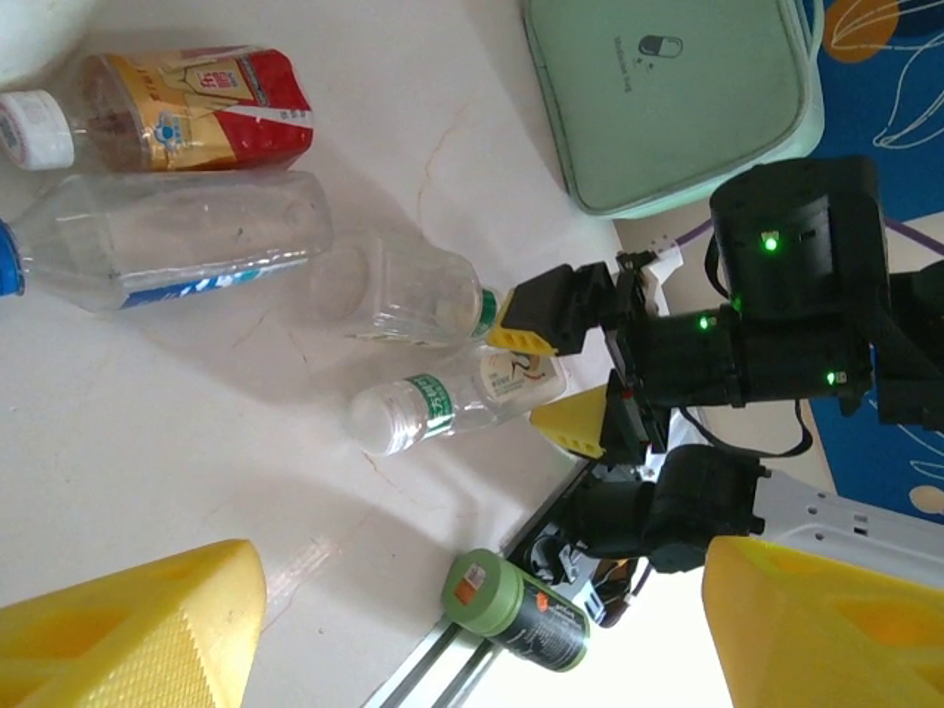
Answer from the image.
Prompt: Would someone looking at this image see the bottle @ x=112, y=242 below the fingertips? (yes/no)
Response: No.

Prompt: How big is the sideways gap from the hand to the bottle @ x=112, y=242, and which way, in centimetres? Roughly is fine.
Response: It comes to 15 cm to the left.

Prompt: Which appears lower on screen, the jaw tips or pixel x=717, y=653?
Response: Pixel x=717, y=653 is lower in the 2D image.

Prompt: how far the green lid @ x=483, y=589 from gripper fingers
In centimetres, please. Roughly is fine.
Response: The fingertips are 30 cm from the green lid @ x=483, y=589.

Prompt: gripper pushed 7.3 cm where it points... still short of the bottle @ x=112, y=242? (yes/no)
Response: yes

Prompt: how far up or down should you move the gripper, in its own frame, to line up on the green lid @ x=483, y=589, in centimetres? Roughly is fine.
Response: The gripper's vertical error to the green lid @ x=483, y=589, expressed in its own frame, is 22 cm down.

